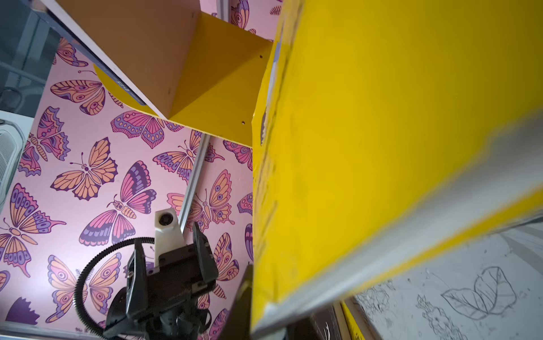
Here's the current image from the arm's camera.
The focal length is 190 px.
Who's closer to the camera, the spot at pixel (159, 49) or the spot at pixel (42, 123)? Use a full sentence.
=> Between the spot at pixel (159, 49) and the spot at pixel (42, 123), the one that comes first in depth is the spot at pixel (159, 49).
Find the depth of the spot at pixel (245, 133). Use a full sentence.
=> The distance between the lens and the spot at pixel (245, 133) is 351 millimeters.
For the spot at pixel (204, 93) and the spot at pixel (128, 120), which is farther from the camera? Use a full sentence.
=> In this photo, of the spot at pixel (204, 93) and the spot at pixel (128, 120), the more distant one is the spot at pixel (128, 120).
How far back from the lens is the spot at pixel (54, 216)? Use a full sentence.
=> In this image, the depth of the spot at pixel (54, 216) is roughly 647 millimeters.
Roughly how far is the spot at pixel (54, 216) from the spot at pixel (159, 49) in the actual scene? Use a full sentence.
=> The straight-line distance between the spot at pixel (54, 216) and the spot at pixel (159, 49) is 771 millimeters.
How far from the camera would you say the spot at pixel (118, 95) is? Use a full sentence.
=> The distance from the camera to the spot at pixel (118, 95) is 314 millimeters.
